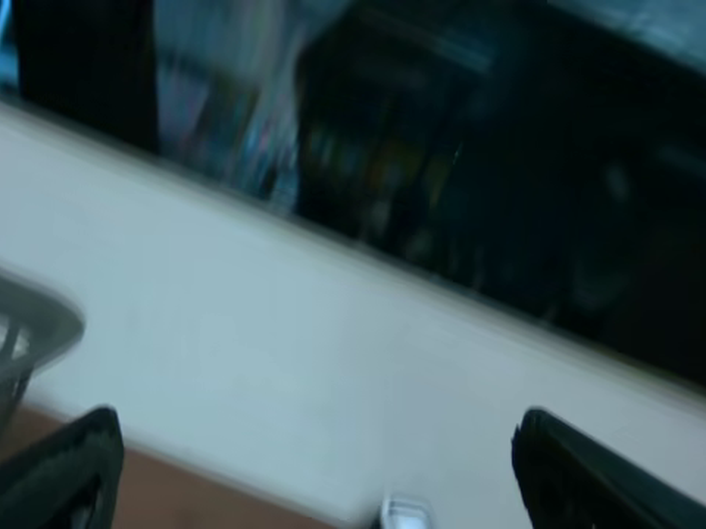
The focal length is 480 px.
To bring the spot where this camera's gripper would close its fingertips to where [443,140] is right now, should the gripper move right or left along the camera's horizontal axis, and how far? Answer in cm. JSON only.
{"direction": "right", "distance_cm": 12.7}

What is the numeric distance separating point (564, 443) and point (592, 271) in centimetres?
67.4

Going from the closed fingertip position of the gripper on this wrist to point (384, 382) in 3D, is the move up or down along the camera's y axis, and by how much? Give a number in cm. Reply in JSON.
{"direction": "down", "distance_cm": 13.4}

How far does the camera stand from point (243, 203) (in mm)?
633

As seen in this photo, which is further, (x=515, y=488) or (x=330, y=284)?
(x=515, y=488)

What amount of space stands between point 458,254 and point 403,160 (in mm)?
149

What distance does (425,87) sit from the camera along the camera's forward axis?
63.2 centimetres

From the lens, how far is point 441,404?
69.7 cm

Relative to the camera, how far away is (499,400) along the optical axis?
0.702m

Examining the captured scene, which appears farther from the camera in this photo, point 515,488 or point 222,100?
point 515,488

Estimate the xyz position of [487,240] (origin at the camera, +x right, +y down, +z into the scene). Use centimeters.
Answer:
(18.3, -3.3, 67.0)

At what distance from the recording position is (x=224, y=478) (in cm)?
69.4

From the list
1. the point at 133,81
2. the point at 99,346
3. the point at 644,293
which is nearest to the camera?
the point at 133,81

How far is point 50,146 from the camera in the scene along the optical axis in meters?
0.597

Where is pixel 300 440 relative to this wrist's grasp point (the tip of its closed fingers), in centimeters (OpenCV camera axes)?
(-6.8, 22.2, 59.7)

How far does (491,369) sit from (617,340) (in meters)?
0.183

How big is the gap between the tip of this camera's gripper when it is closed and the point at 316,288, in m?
0.560

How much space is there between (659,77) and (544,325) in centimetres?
35.6

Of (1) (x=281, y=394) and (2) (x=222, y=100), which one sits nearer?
(2) (x=222, y=100)

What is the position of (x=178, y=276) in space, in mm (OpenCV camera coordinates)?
(-239, 17, 637)

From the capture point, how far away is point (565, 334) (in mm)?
698

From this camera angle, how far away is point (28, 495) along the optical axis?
6.4cm

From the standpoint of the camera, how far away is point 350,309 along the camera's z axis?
662 mm

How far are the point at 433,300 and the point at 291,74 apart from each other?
14.04 inches

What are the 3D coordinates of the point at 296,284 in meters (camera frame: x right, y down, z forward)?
(-0.078, 0.027, 0.650)

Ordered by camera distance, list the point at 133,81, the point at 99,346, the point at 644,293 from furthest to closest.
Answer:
the point at 644,293 > the point at 99,346 > the point at 133,81

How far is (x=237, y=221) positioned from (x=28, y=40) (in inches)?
14.29
